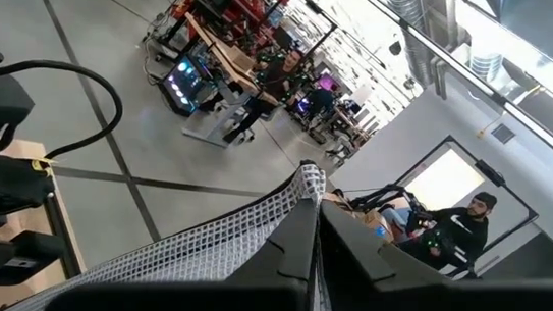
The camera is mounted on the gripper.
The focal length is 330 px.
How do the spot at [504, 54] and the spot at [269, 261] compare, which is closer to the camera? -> spot at [269, 261]
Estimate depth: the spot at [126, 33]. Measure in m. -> 4.34
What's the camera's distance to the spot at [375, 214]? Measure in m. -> 2.50
